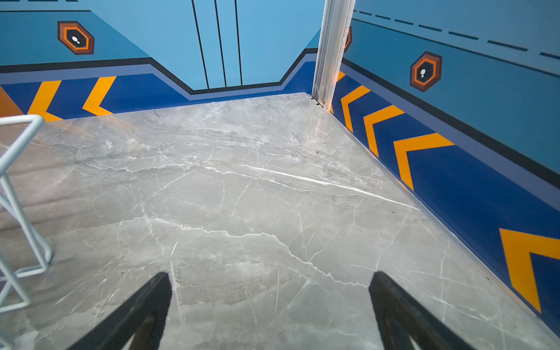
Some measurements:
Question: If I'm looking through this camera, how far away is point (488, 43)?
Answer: That's 0.207 metres.

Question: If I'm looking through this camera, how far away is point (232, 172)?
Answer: That's 0.270 metres.

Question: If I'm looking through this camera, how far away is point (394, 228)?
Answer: That's 0.216 metres.

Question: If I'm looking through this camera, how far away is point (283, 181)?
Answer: That's 0.261 metres.

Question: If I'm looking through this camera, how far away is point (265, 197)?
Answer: That's 0.241 metres.

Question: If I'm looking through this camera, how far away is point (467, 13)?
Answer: That's 0.220 metres.

